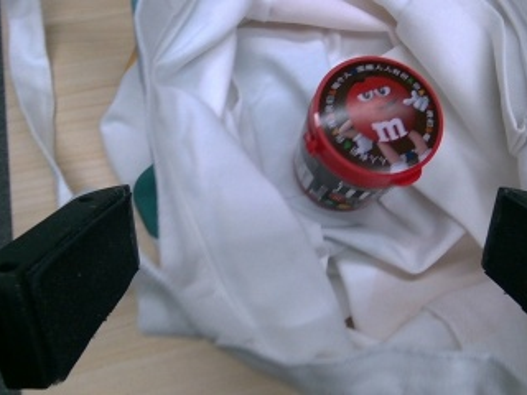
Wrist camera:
How wide is the cartoon lid where the fingers would close on it? Use a full sentence.
Answer:
The span of the cartoon lid from edge to edge is 6.2 centimeters.
